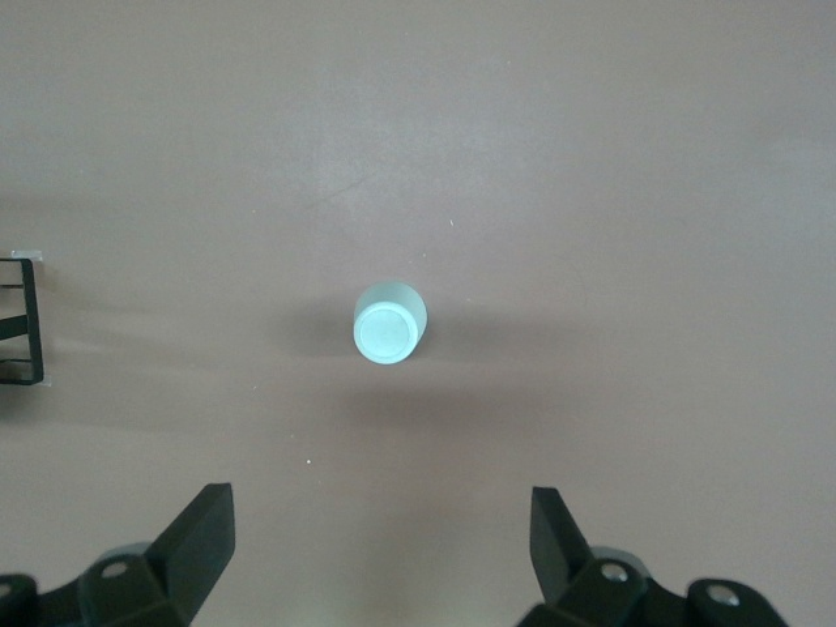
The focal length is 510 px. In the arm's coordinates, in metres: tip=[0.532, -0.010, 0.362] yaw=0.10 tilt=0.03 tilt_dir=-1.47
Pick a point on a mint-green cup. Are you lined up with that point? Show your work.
Mint-green cup: at (389, 327)
Spot straight below the gripper: (405, 338)
Error right in the image ≈ -0.014 m
Error up in the image ≈ 0.010 m
Image right, in the arm's axes = (cos(yaw), sin(yaw)) = (cos(0.10), sin(0.10)) = (0.995, 0.100)
Image up, in the arm's axes = (-sin(yaw), cos(yaw)) = (-0.100, 0.995)
Move = error right × image right + error up × image up = -0.014 × (0.995, 0.100) + 0.010 × (-0.100, 0.995) = (-0.015, 0.009) m
New position = tip + move = (0.532, -0.010) + (-0.015, 0.009) = (0.517, -0.001) m
Distance to move = √((-0.015)² + 0.009²) = 0.017 m
Lined up (within 0.02 m)? 0.017 < 0.02, so yes
